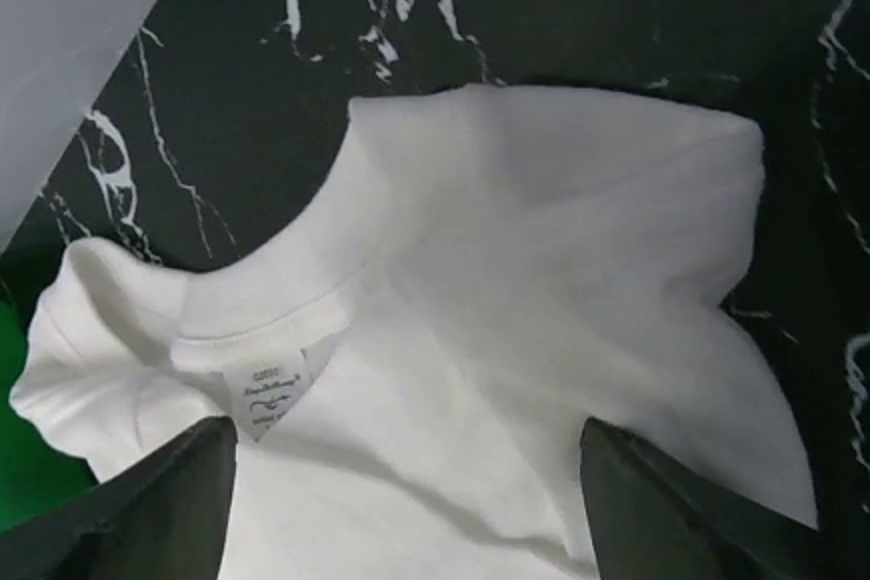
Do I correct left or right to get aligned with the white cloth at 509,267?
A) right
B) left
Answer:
A
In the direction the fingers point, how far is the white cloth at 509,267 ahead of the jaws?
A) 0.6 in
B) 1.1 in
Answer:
A
